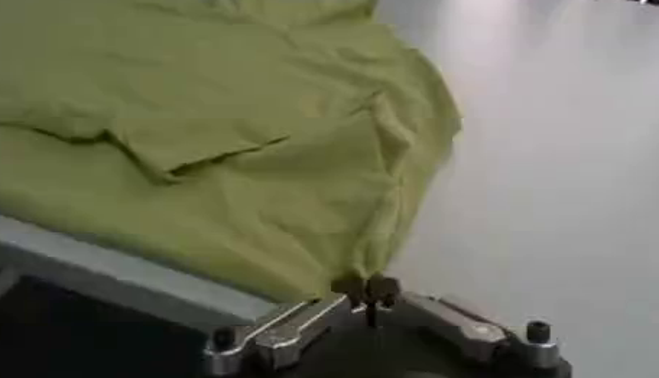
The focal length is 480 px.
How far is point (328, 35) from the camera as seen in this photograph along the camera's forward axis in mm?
434

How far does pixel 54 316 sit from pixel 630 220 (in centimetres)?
112.5

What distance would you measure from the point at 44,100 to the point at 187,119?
9.5 cm

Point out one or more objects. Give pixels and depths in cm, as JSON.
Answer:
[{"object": "folded-over sleeve", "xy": [197, 143], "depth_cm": 30.7}]

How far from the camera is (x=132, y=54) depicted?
0.382m

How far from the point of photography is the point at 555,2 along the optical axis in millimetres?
567

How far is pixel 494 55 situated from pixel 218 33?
0.253 m

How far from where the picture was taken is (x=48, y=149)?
30.1 cm

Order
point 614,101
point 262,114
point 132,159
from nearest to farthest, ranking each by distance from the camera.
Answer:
point 132,159 → point 262,114 → point 614,101

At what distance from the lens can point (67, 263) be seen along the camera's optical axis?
251mm

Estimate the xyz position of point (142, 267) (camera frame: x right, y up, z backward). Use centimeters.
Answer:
(-9.8, -4.1, -25.6)

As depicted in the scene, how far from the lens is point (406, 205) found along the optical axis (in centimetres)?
28.5

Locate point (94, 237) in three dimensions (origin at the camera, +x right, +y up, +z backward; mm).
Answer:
(-125, -26, -261)

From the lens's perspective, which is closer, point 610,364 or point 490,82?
point 610,364

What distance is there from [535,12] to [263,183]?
41.8 cm

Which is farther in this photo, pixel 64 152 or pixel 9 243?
pixel 64 152

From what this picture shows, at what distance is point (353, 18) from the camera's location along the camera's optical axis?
0.466 metres

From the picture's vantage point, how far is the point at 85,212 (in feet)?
0.864
